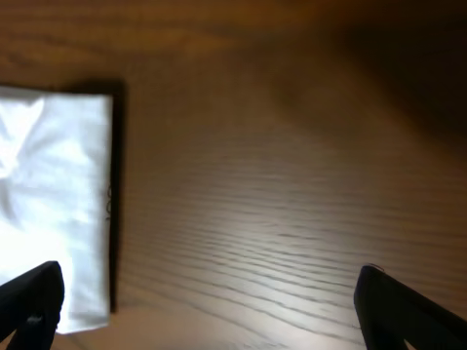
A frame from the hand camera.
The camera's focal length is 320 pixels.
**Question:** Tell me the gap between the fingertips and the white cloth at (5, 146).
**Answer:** 22.3 cm, roughly.

